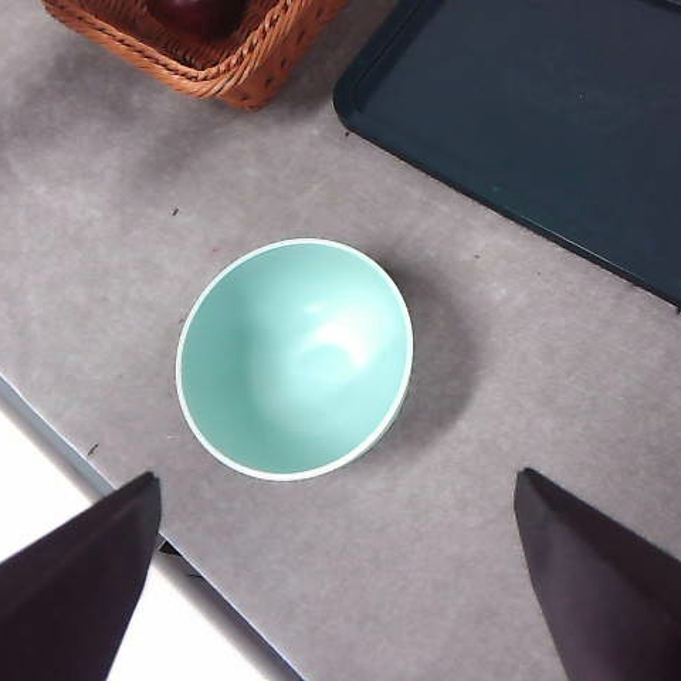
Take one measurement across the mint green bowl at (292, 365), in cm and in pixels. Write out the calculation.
Actual size ≈ 12.3 cm
Opposite edges: (294, 240), (294, 478)
Size in pixels = 478 - 240 = 238 px
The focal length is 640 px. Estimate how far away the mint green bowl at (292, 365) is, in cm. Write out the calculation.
Depth = focal length * actual size / size in pixels = 640 * 12.3 / 238 = 33.1 cm
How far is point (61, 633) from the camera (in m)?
0.087
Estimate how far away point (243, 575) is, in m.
0.333
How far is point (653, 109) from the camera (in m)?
0.349
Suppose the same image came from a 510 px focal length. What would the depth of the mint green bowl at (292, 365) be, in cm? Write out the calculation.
Depth = focal length * actual size / size in pixels = 510 * 12.3 / 238 = 26.4 cm
